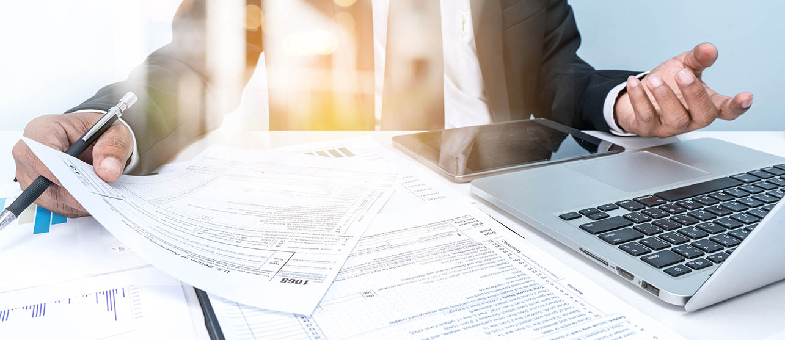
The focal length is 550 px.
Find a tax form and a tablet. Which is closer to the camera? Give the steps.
Tax form: at (237, 220), depth ≈ 33.5 cm
Tablet: at (501, 147), depth ≈ 48.9 cm
Compare the depths: 33.5 < 48.9
Closer: tax form
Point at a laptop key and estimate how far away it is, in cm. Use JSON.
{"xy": [699, 188], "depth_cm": 39.1}
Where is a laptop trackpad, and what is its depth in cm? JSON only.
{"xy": [638, 170], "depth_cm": 43.2}
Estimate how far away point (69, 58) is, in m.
0.636
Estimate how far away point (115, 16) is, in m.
0.673
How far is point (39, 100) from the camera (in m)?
0.628
